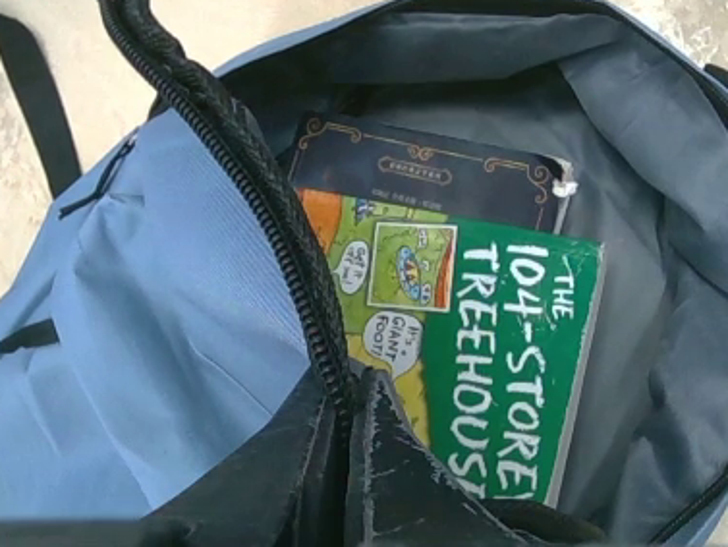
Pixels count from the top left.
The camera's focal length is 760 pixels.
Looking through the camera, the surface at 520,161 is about 34 cm away.
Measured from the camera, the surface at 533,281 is 31 cm away.
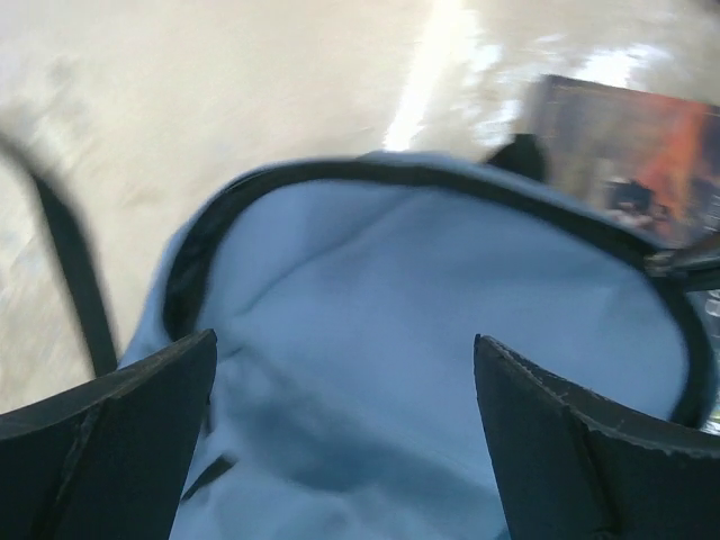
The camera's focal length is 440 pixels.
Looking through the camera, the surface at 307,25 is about 30 cm away.
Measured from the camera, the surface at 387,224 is 25 cm away.
